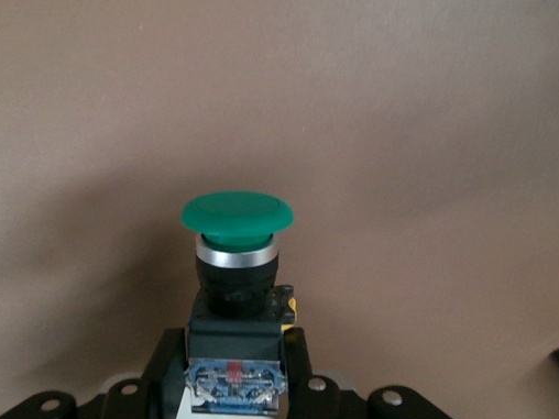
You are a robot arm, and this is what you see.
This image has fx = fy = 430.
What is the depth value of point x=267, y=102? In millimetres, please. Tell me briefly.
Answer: 291 mm or so.
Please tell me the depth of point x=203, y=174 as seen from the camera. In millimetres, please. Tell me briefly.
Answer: It's about 302 mm away.
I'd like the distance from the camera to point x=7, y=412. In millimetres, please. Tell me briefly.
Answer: Around 104 mm.
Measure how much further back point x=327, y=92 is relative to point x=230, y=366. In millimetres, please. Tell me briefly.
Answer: About 142 mm.
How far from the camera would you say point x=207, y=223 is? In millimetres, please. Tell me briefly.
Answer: The camera is 137 mm from point x=207, y=223.
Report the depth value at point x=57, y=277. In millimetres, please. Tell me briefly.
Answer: Its depth is about 319 mm.
